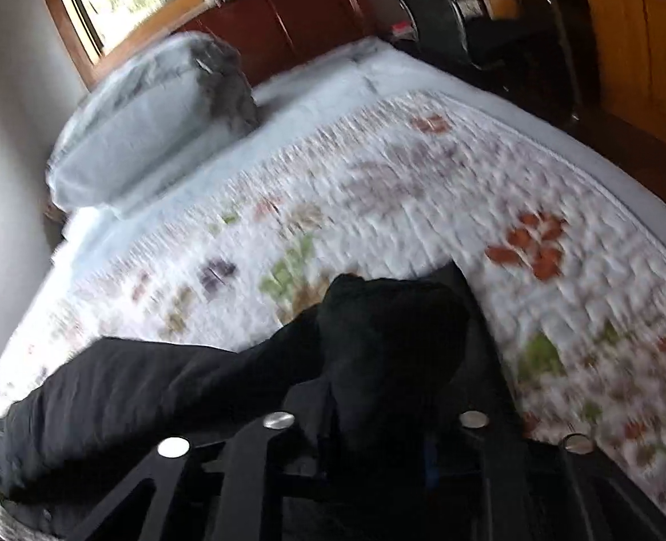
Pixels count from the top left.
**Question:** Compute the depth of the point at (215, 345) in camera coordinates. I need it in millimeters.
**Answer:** 366 mm or so.

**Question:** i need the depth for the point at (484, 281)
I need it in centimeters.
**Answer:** Somewhere near 24.7 cm.

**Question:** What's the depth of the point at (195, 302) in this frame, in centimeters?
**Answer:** The depth is 45.3 cm.

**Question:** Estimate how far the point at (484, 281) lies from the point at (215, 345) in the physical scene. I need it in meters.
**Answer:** Somewhere around 0.282 m.

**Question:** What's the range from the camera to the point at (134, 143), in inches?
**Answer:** Estimated at 37.2 in.

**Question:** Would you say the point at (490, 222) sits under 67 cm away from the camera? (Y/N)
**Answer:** Y

